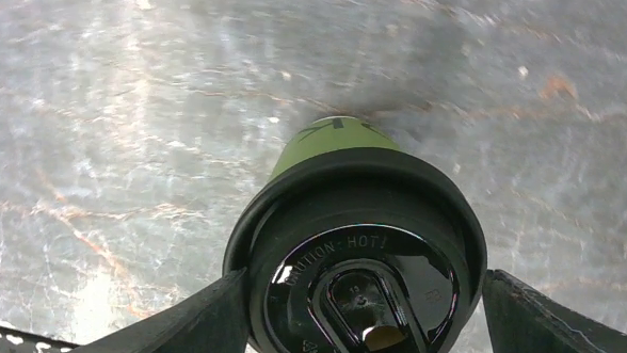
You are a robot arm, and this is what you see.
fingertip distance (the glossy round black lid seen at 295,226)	0.032 metres
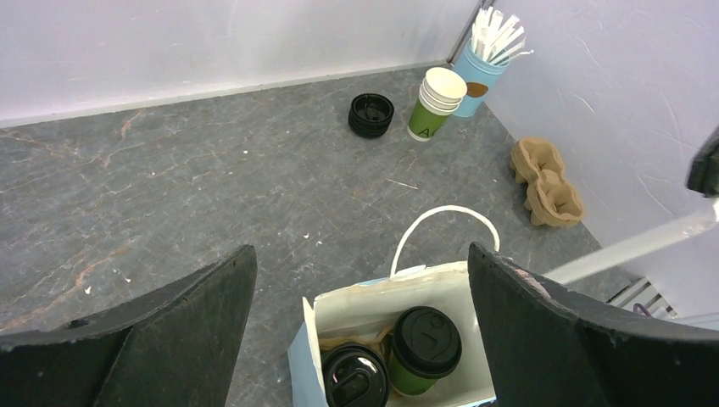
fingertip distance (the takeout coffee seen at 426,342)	0.335 metres
